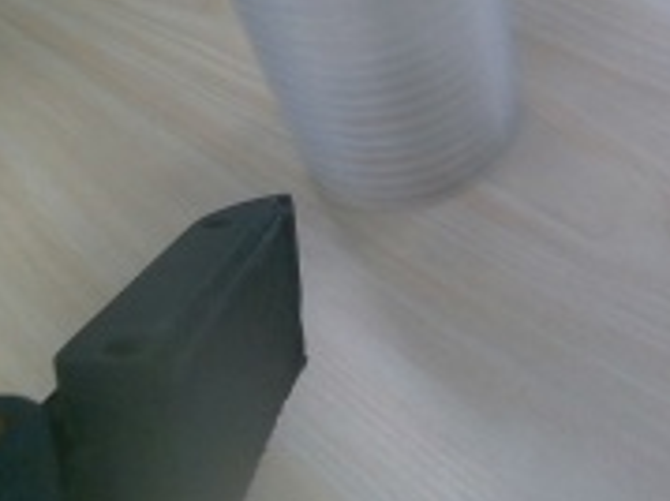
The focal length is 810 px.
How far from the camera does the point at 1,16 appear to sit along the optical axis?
368mm

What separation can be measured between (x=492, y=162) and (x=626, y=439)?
0.309ft

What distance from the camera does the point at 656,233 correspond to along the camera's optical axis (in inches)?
7.99

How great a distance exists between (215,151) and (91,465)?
206 millimetres

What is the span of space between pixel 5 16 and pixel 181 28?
0.284 ft

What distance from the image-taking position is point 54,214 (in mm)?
275

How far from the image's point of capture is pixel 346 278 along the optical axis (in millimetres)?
224

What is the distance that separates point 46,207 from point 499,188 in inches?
5.65

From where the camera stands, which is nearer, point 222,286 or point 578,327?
point 222,286

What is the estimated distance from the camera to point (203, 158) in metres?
0.273

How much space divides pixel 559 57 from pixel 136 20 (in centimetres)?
17.2

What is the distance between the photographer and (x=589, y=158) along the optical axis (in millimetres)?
226

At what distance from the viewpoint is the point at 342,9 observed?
19.0 cm

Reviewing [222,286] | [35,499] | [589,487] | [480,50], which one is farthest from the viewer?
[480,50]

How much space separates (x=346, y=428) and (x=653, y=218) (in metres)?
0.096

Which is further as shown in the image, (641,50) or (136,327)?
(641,50)

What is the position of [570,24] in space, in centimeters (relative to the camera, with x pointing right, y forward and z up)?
(8.1, 26.7, 7.8)

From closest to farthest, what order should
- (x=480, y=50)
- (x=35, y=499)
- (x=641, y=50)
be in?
1. (x=35, y=499)
2. (x=480, y=50)
3. (x=641, y=50)

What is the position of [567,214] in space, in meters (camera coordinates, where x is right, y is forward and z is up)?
(0.063, 0.215, 0.010)

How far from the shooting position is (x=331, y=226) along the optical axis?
238 mm

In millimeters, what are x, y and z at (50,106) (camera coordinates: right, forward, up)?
(-98, 314, 52)

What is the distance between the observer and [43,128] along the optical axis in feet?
1.004

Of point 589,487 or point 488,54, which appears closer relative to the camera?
point 589,487
